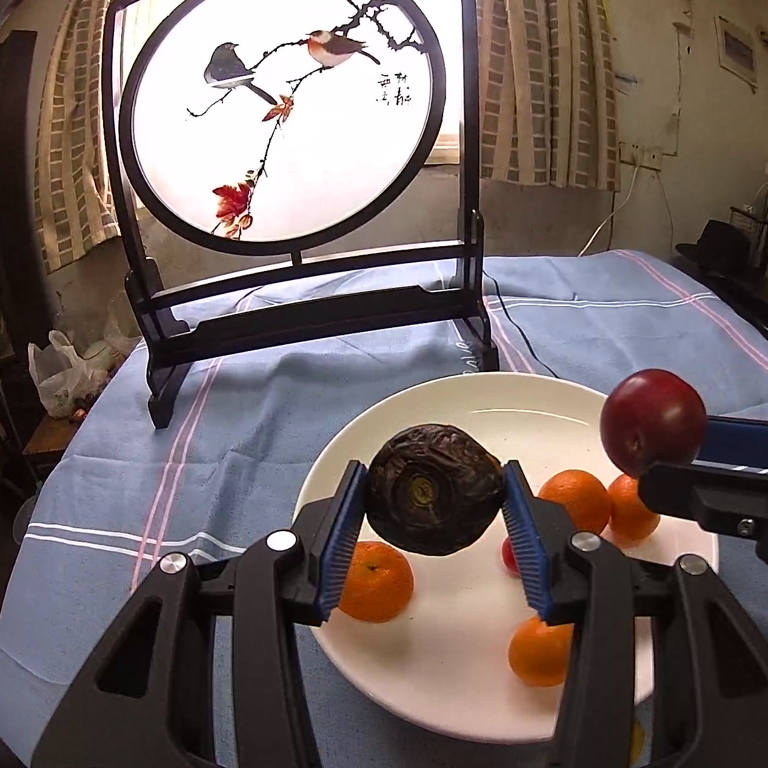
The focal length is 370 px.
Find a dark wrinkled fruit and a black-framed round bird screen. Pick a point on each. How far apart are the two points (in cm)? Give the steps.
Dark wrinkled fruit: pixel (435, 505), depth ≈ 10.5 cm
Black-framed round bird screen: pixel (293, 120), depth ≈ 24.5 cm
Gap across the image ≈ 28.3 cm
Depth gap = 24.5 - 10.5 = 14.0 cm
Distance = √(gap across the image² + depth gap²) = √(28.3² + 14.0²) = 31.6 cm
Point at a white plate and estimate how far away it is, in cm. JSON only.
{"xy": [474, 399], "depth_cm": 28.8}
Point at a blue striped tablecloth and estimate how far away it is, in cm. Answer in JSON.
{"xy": [238, 417], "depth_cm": 29.9}
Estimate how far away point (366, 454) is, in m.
0.25
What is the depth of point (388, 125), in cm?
27.4
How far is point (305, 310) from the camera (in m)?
0.35
